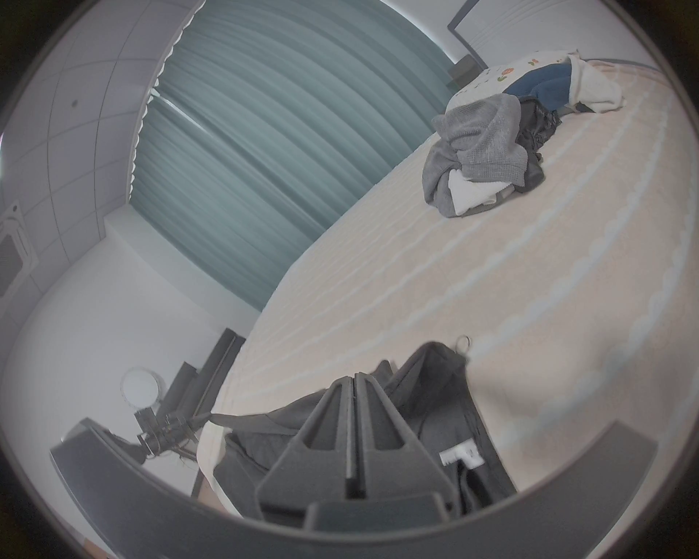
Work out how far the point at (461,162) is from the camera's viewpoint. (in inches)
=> 8.8 inches
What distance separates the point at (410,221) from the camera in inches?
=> 15.9 inches
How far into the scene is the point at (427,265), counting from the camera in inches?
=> 10.6 inches
